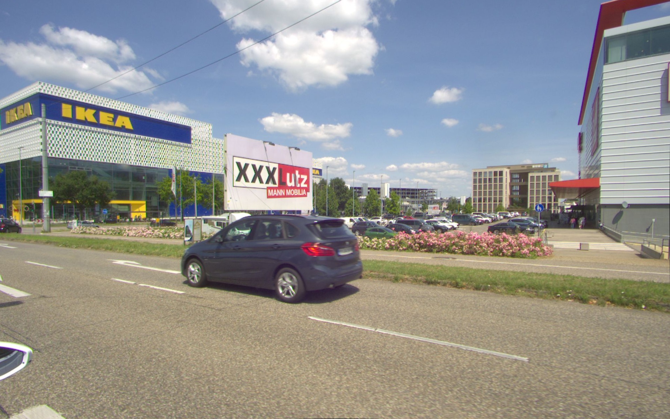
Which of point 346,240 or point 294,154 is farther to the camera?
point 294,154

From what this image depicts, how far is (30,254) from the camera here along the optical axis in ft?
45.0

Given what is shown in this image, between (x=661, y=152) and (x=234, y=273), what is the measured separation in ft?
177

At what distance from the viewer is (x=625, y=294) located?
6.14 m

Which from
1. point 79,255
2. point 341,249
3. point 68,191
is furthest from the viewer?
point 68,191

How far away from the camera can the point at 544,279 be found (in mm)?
7354

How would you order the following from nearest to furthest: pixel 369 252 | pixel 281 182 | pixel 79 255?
pixel 369 252 → pixel 79 255 → pixel 281 182

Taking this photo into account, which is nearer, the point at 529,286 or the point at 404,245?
the point at 529,286

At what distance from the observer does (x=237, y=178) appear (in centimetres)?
2013

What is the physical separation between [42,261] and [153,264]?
4.13 meters

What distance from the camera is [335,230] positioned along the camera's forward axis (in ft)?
19.4

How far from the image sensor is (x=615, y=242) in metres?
30.2

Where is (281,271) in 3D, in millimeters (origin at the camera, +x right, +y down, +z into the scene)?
(-983, 964, 6205)

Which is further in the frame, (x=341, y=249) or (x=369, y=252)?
(x=369, y=252)

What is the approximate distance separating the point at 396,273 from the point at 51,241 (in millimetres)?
21261

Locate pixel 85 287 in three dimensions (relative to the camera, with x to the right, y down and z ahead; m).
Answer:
(-5.40, 1.50, 7.40)

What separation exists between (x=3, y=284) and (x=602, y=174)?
55.7 metres

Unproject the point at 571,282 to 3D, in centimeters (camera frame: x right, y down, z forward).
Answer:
(474, 130, 688)

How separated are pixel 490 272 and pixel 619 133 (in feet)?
159

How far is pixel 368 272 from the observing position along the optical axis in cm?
622

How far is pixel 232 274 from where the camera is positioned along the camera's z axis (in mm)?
6984

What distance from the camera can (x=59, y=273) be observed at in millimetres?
9232

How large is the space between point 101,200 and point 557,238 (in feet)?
277
